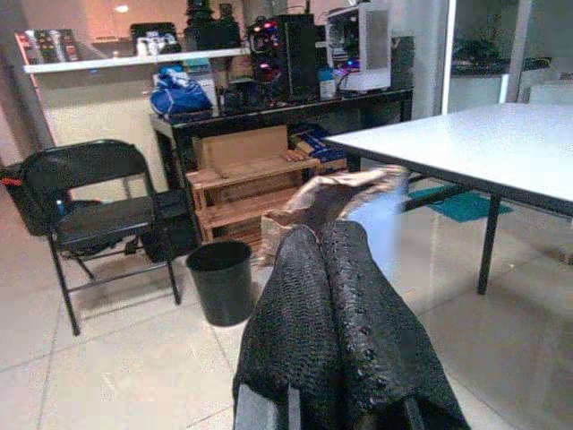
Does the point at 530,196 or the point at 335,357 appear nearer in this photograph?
the point at 335,357

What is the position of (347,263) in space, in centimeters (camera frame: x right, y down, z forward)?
(1.2, 1.0, 7.6)

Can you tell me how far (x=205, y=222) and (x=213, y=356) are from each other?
56.2 cm

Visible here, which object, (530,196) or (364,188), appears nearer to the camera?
(364,188)

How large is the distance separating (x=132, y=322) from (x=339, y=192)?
141.7 cm

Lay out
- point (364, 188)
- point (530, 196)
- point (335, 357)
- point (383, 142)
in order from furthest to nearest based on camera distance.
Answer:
point (383, 142)
point (530, 196)
point (364, 188)
point (335, 357)

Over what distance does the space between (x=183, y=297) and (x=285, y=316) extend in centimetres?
149.0

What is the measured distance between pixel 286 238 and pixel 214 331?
1258 mm

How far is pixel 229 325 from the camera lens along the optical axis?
1289 mm

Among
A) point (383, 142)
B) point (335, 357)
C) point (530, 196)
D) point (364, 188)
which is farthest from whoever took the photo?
point (383, 142)

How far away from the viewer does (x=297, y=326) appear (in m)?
0.062

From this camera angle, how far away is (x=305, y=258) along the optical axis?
0.262 ft

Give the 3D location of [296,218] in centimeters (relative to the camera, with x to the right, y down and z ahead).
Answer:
(0.3, 0.1, 12.2)

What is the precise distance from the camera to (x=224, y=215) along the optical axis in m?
1.561

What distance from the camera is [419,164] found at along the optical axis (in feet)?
2.364

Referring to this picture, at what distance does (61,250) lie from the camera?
1274 mm

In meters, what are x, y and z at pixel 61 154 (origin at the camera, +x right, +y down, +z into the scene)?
(-0.756, -0.200, 1.203)

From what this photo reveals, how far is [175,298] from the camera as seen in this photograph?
1414 mm

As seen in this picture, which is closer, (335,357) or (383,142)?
(335,357)

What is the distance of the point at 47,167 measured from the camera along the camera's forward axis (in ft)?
3.942

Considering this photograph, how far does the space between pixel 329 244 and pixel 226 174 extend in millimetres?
1491

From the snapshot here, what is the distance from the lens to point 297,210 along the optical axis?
120 mm
